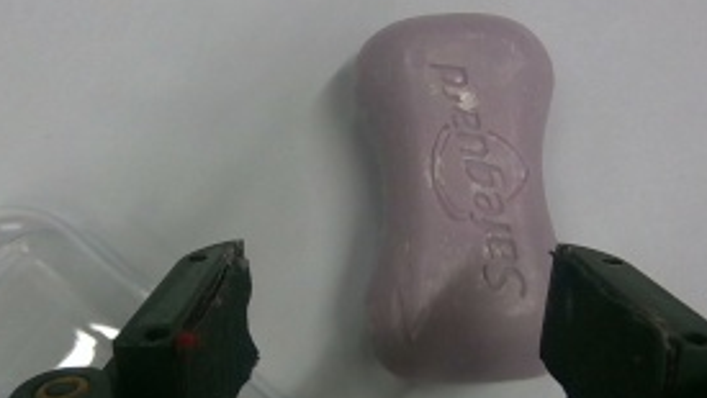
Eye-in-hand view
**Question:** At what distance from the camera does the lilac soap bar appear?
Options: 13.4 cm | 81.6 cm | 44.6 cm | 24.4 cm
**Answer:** 13.4 cm

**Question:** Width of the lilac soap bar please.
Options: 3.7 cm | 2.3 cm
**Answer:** 3.7 cm

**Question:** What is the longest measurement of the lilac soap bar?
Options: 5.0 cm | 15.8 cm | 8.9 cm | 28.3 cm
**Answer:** 8.9 cm

